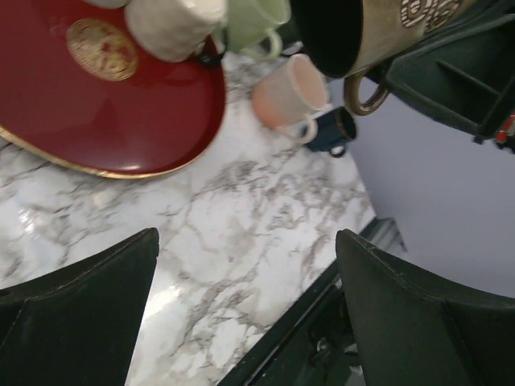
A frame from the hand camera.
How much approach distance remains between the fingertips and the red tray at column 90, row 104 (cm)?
19.2 cm
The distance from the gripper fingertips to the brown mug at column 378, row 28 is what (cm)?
10.7 cm
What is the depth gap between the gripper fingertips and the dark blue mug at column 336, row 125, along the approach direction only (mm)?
345 mm
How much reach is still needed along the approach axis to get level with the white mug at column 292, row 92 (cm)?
31.0 cm
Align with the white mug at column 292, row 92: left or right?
Right
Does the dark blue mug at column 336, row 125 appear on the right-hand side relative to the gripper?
Yes
